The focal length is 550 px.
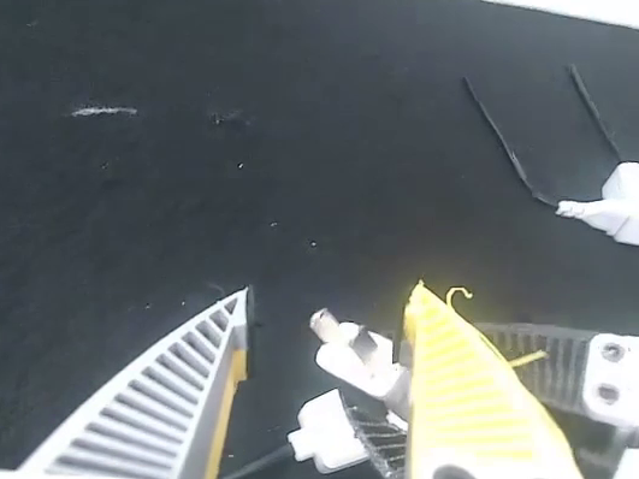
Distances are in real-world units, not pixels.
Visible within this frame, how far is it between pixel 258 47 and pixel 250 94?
0.053 metres

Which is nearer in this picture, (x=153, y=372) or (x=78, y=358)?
(x=153, y=372)

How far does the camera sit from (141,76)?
341 millimetres

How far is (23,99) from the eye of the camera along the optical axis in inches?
11.94

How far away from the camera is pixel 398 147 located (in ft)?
1.205

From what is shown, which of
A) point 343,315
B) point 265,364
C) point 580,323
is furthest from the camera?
point 580,323

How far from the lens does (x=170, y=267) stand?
0.267m

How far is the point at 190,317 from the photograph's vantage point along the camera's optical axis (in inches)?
10.03

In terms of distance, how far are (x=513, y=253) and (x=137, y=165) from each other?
226mm

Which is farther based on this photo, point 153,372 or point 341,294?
point 341,294

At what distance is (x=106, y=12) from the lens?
1.206 ft

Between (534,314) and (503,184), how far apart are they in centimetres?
10.0

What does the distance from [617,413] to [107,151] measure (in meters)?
0.267

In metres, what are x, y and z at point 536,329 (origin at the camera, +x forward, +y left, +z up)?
(0.154, -0.060, -0.025)

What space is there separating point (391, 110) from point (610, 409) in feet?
0.969

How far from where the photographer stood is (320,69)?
15.55 inches

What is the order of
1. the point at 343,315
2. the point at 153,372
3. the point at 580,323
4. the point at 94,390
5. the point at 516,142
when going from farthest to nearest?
the point at 516,142
the point at 580,323
the point at 343,315
the point at 94,390
the point at 153,372

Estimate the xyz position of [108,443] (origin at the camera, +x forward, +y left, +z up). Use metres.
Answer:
(0.080, 0.031, -0.030)

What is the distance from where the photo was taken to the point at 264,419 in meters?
0.238

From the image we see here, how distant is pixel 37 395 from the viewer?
0.218 meters

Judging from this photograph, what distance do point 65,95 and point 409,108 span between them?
228mm

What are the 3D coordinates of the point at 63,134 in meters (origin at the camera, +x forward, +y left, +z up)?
(0.297, 0.140, 0.058)

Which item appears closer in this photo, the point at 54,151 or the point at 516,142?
the point at 54,151
